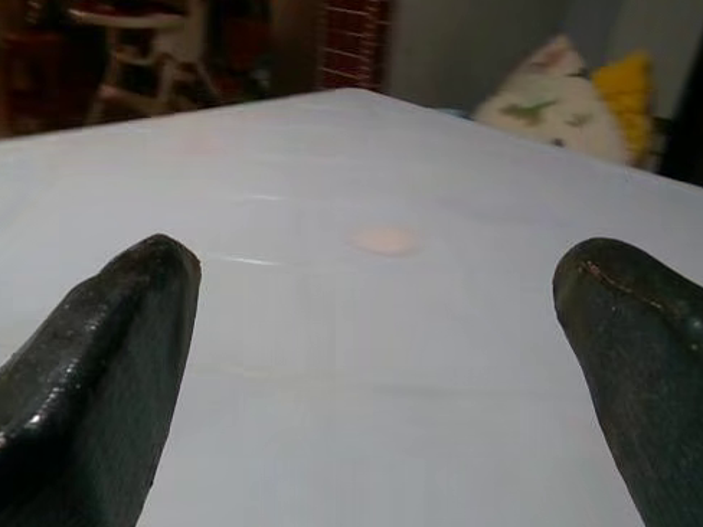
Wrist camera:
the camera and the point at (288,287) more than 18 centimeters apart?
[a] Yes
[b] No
[a] Yes
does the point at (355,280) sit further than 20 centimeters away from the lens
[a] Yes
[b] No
[a] Yes
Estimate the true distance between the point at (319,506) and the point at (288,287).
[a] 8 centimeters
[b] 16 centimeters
[b] 16 centimeters
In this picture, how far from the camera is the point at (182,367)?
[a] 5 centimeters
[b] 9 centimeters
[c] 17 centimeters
[b] 9 centimeters
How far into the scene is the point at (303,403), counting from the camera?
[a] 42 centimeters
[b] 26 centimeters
[b] 26 centimeters
